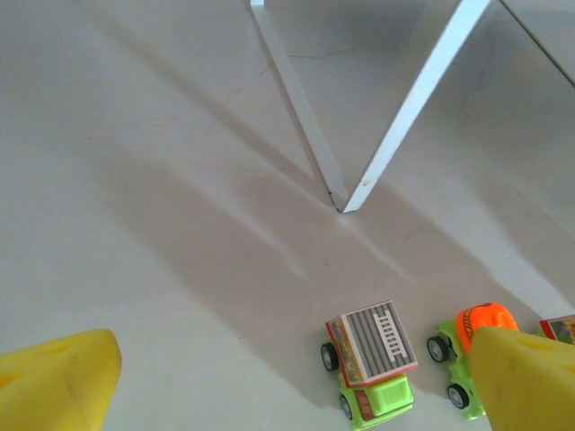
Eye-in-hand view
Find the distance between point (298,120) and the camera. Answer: 246 mm
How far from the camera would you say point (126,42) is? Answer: 252 mm
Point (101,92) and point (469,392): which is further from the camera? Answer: point (101,92)
